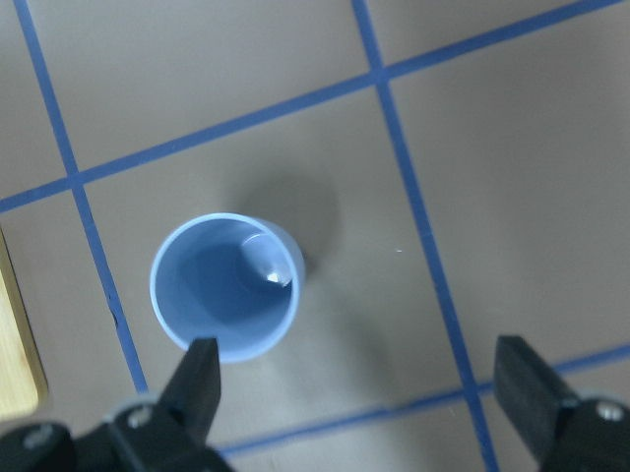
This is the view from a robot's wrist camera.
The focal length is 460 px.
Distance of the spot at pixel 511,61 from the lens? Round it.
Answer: Around 0.30 m
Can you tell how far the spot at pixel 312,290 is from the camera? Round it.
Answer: Around 0.33 m
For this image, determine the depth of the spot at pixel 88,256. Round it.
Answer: Around 0.34 m
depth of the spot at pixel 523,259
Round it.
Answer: Around 0.31 m
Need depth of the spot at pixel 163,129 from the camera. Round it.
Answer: Around 0.33 m
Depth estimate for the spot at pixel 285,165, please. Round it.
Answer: Around 0.32 m
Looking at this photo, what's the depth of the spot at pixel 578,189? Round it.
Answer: Around 0.31 m
